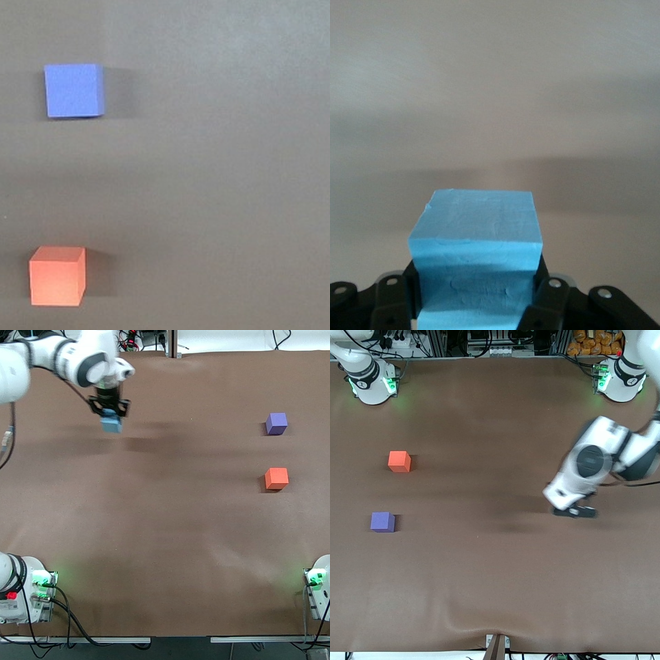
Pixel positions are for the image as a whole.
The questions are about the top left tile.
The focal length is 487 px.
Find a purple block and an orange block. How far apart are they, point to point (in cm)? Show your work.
Purple block: at (72, 92), depth ≈ 56.6 cm
Orange block: at (58, 276), depth ≈ 61.4 cm
Difference in the image plane ≈ 22.4 cm
Depth difference = 61.4 - 56.6 = 4.8 cm
Distance = sqrt(difference in the image plane^2 + depth difference^2) = sqrt(22.4^2 + 4.8^2) = 22.9 cm
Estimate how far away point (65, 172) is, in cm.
64.6
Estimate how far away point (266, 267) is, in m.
0.67
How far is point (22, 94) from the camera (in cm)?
62.5
